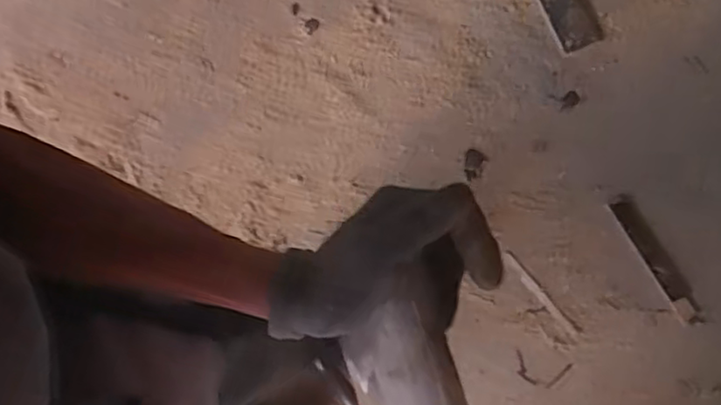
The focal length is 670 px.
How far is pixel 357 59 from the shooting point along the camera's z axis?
5.160 ft

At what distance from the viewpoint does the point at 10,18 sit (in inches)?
68.87

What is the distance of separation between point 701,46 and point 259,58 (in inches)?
40.62

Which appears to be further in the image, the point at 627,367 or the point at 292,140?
the point at 292,140

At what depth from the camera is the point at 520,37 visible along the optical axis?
153.9cm

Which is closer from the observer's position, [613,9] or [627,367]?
[627,367]

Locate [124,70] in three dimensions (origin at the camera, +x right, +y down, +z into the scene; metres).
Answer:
(-0.546, -0.310, 1.648)

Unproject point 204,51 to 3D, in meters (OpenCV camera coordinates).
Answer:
(-0.359, -0.352, 1.625)

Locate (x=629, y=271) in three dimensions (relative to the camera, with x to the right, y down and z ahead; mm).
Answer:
(584, 150, 1402)

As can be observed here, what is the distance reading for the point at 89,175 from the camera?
418mm

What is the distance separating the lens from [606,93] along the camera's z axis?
148.7 cm

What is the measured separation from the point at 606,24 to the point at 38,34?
52.96 inches

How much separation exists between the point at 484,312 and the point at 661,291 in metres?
0.384

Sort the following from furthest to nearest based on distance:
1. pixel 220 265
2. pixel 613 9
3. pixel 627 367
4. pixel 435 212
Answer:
pixel 613 9
pixel 627 367
pixel 220 265
pixel 435 212

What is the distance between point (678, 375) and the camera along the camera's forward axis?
4.464 ft

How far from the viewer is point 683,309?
4.518ft

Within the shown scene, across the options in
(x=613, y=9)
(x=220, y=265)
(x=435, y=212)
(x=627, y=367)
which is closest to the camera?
(x=435, y=212)

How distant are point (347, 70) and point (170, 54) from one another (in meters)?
0.418

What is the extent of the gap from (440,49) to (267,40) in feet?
1.329

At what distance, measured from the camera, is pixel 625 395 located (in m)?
1.366

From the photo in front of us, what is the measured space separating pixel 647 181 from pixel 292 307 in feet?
4.058

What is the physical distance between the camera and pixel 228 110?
1584 millimetres
